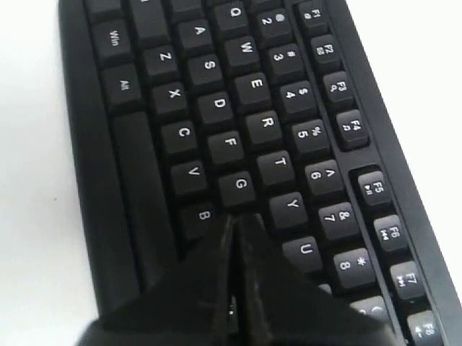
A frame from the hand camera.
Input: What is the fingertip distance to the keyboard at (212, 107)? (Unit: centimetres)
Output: Something like 7.1 cm.
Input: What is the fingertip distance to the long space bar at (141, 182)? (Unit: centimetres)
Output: Something like 5.9 cm.
